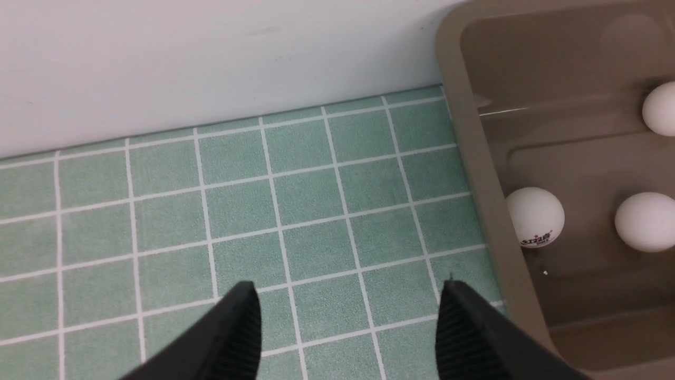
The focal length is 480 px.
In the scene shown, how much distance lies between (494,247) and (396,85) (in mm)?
172

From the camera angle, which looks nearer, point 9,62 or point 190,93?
point 9,62

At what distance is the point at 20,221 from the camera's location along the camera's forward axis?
1.069ft

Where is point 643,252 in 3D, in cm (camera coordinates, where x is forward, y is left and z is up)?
(34.0, -21.6, -4.0)

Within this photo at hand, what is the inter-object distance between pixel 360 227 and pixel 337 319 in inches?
2.56

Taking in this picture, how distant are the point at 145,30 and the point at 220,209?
12.7 centimetres

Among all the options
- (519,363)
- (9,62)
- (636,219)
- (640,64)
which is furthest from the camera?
(640,64)

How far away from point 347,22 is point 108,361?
0.256m

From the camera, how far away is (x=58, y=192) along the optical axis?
334 mm

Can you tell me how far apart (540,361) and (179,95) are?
0.967 feet

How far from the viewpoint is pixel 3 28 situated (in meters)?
0.236

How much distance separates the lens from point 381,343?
1.012 feet

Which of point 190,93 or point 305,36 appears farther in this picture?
point 190,93

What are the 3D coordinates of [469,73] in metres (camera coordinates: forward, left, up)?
(0.329, -0.090, 0.084)

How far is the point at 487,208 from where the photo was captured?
0.252 metres

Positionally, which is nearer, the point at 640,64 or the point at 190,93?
the point at 190,93

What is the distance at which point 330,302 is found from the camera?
0.317 meters

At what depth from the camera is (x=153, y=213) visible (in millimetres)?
332

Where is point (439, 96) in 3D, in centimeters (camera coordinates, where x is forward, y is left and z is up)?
(37.7, -7.9, 7.9)

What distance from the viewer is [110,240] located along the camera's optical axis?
324 millimetres

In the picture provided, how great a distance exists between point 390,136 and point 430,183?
48mm

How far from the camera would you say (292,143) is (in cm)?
35.7

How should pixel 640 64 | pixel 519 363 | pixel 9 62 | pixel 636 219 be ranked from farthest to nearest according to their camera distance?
pixel 640 64
pixel 636 219
pixel 9 62
pixel 519 363
